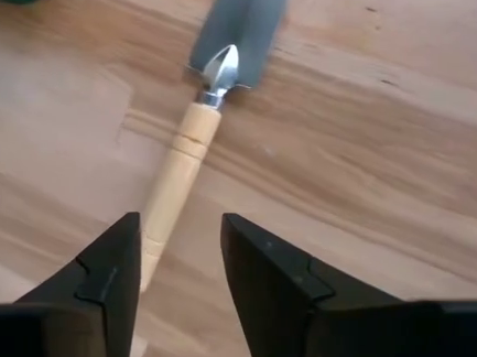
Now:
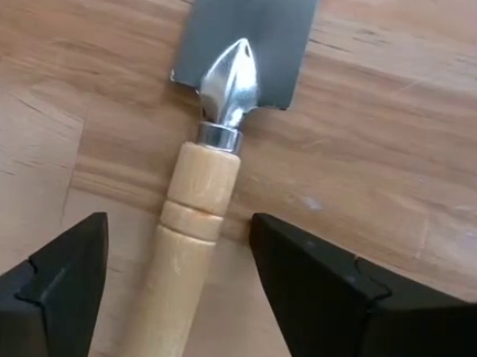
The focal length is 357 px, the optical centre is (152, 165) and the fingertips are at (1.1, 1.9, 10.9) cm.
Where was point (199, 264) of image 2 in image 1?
[190, 174]
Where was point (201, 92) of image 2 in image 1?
[203, 73]
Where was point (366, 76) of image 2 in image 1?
[307, 73]
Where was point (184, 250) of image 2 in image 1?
[182, 161]
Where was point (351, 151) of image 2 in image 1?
[297, 120]
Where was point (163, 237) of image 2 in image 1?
[171, 154]
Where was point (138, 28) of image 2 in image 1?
[171, 34]
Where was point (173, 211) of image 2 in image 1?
[178, 139]
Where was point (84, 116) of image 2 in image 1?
[134, 84]
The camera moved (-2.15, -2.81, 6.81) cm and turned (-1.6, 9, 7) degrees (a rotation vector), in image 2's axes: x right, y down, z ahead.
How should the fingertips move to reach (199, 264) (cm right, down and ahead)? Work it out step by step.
Match in image 1: (190, 174)
Lens distortion: small
With the camera's turn undone = (190, 174) rotated by (1.6, -9, -7) degrees = (134, 163)
Disparity in y = 163 - 264 = -101 px
Pixels from centre = 163 - 165 = -2 px
Depth = (focal length * move down - pixels from centre * move ahead) / disparity = (357 * (-2.81) - (-2) * 6.81) / (-101) = (-1003.17 - (-13.62)) / (-101) = -989.55 / (-101) = 9.8 cm
Right of the camera = (x - centre x) * depth / focal length = (199 - 152) * 9.8 / 357 = 1.3 cm
Down from the camera = (y - centre y) * depth / focal length = (264 - 165) * 9.8 / 357 = 2.7 cm
Offset = (right, down, depth) - fingertips = (1.3, 2.7, 9.8) - (1.1, 1.9, 10.9) = (0.2, 0.8, -1.1) cm
Between the fingers? yes
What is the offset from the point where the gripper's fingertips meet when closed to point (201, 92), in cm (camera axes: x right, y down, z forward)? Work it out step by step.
Match in image 1: (203, 73)
Lens distortion: small
With the camera's turn undone = (203, 73) rotated by (1.6, -9, -7) degrees = (135, 61)
Disparity in x = 135 - 201 = -66 px
Pixels from centre = 135 - 152 = -17 px
Depth = (focal length * move right - pixels from centre * move ahead) / disparity = (357 * (-2.15) - (-17) * 6.81) / (-66) = (-767.55 - (-115.77)) / (-66) = -651.78 / (-66) = 9.9 cm
Right of the camera = (x - centre x) * depth / focal length = (201 - 152) * 9.9 / 357 = 1.4 cm
Down from the camera = (y - centre y) * depth / focal length = (92 - 165) * 9.9 / 357 = -2.0 cm
Offset = (right, down, depth) - fingertips = (1.4, -2.0, 9.9) - (1.1, 1.9, 10.9) = (0.3, -3.9, -1.0) cm
Between the fingers? no
